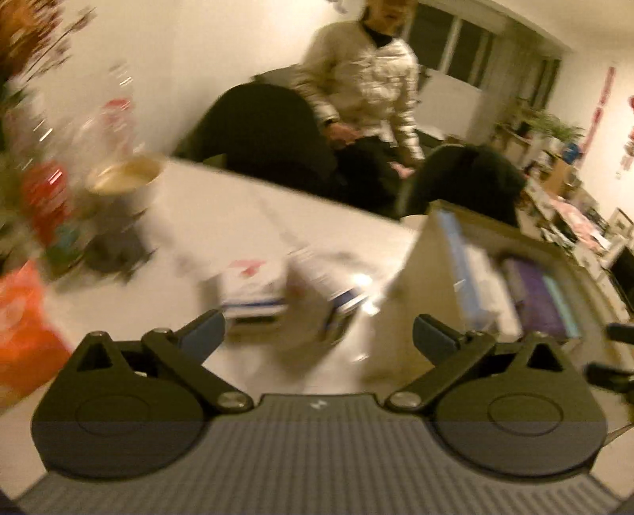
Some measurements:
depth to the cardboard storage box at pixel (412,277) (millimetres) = 343
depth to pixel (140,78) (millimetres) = 552
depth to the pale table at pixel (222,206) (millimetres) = 435
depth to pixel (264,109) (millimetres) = 849
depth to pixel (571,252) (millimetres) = 1910
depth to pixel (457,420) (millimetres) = 51
